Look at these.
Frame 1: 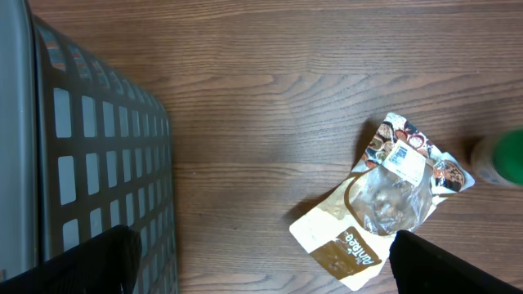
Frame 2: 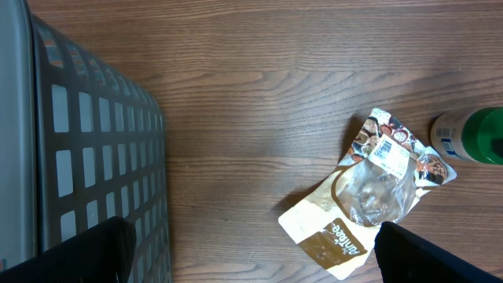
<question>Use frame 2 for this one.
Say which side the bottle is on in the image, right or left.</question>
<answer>right</answer>
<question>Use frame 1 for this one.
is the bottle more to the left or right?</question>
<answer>right</answer>
